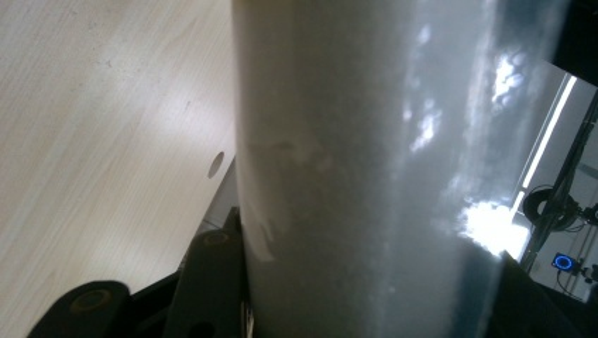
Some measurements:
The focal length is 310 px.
From the camera's viewpoint, the closer of the spot at (222, 324) and the spot at (119, 135) is the spot at (222, 324).
The distance between the camera and the spot at (137, 123) comes out to 24.8 centimeters.
In terms of distance to the camera, between the spot at (144, 113) and the spot at (117, 69) the larger belongs to the spot at (144, 113).
Of the spot at (192, 171) and the spot at (129, 57), the camera is farther from the spot at (192, 171).
A string stretched from the spot at (222, 324) to the spot at (129, 57) would measure 21.0 centimeters.
